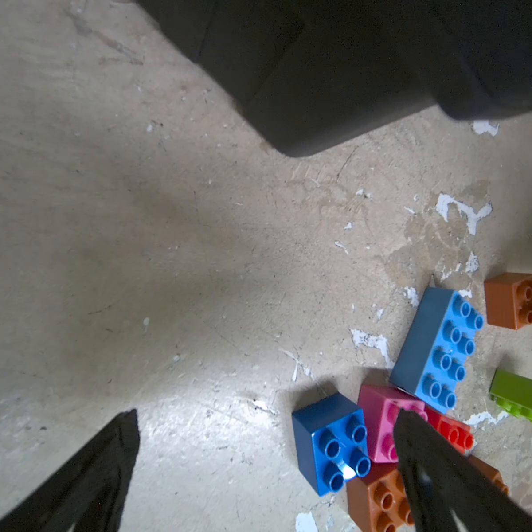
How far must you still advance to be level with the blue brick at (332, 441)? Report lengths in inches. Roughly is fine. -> 1 inch
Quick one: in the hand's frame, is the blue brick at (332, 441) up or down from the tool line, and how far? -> 0.046 m down
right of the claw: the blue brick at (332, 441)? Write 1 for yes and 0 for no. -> 1
